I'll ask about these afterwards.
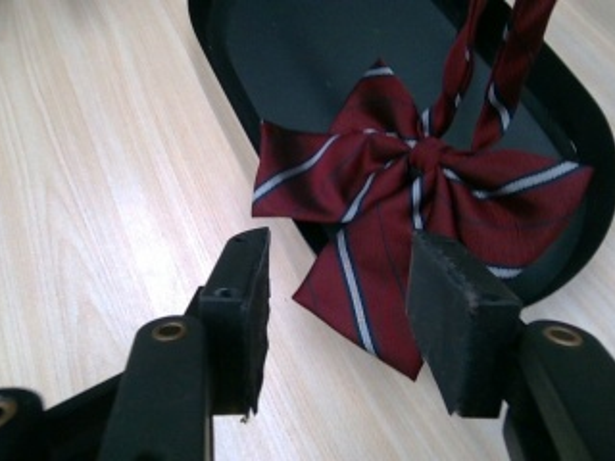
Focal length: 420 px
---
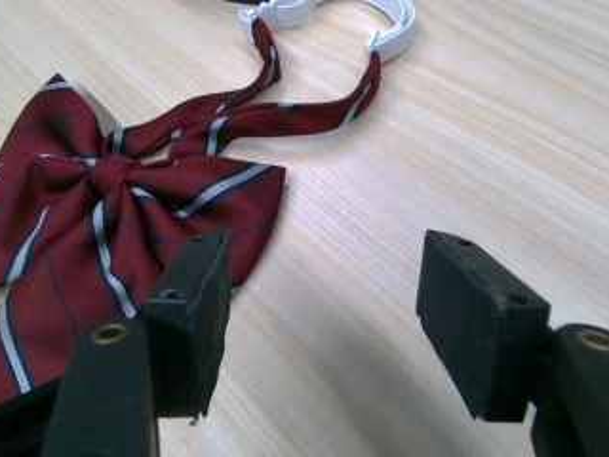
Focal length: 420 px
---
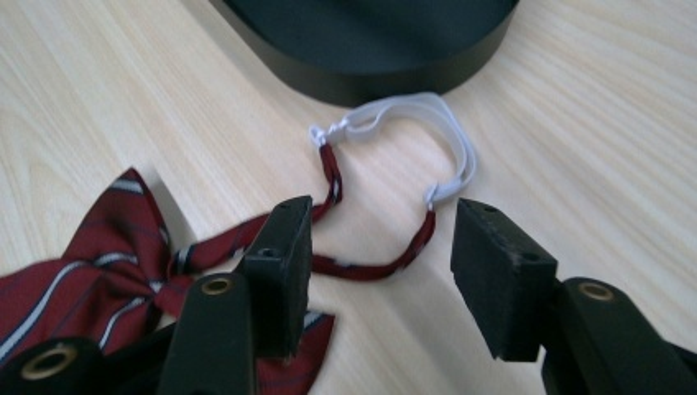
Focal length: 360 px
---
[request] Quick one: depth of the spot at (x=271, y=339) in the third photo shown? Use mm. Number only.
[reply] 73
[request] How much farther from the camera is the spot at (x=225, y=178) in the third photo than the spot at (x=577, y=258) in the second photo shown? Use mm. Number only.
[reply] 39
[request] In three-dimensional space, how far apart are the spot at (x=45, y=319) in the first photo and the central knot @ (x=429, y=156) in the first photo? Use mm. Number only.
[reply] 229
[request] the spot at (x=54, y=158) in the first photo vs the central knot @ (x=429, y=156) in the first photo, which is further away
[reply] spot at (x=54, y=158) in the first photo
